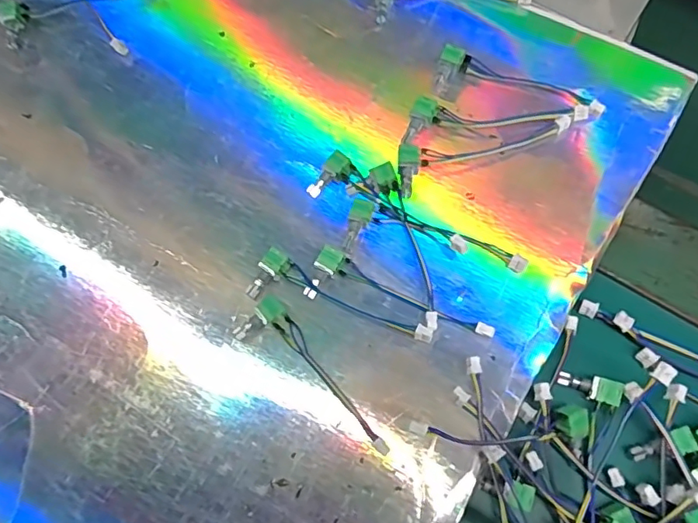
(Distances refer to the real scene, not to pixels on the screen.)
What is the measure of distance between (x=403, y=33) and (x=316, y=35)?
0.053 meters

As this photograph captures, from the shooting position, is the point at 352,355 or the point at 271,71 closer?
the point at 352,355

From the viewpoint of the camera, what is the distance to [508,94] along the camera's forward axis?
0.307 m

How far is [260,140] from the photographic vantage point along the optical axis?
0.315m

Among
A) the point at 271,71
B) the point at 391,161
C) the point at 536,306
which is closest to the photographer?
the point at 536,306

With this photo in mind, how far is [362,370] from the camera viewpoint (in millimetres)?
259

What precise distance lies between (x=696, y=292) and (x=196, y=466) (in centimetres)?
25.8

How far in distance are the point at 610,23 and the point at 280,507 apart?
0.316m

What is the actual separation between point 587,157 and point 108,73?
27.9 centimetres

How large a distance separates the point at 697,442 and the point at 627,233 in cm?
10.5

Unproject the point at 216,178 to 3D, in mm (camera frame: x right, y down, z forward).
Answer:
(-73, -45, 307)

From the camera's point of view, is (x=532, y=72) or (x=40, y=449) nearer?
(x=40, y=449)

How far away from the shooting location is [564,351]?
258 mm

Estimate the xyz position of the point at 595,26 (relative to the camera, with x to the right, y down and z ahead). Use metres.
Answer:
(0.142, -0.135, 0.318)

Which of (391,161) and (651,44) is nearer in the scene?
(391,161)

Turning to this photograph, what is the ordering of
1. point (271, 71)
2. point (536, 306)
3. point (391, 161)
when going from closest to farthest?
1. point (536, 306)
2. point (391, 161)
3. point (271, 71)

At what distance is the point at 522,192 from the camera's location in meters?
0.285

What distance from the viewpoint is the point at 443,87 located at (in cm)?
30.6

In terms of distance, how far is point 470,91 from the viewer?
0.307 m

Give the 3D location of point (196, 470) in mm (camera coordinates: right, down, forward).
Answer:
(-71, 97, 252)

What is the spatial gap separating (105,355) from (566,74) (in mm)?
289

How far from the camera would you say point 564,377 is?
0.255 m

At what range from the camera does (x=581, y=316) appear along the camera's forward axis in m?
0.264
